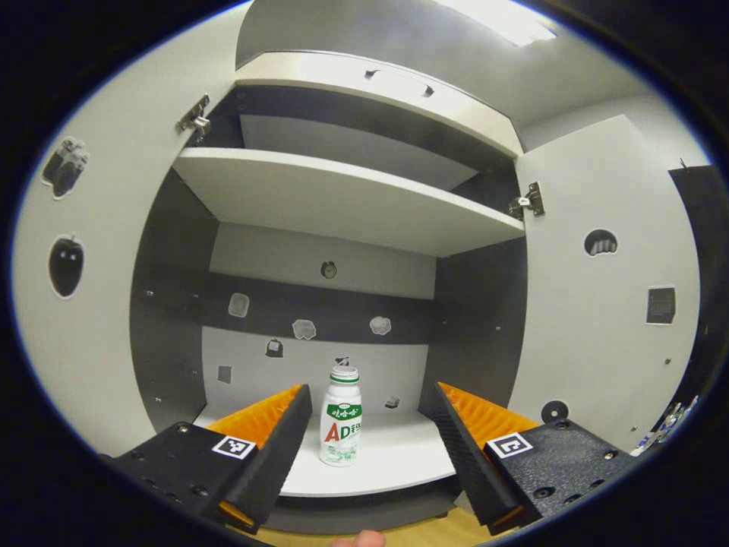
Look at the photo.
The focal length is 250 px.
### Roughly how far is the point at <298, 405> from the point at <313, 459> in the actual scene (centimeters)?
Approx. 30.5 cm

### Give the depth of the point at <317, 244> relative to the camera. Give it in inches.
Approx. 19.6 in

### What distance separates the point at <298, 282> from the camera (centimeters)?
Approx. 47.8 cm

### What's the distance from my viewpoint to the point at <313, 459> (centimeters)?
Approx. 27.7 cm

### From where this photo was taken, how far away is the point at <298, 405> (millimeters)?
Approx. 118 mm

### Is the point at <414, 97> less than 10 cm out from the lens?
No

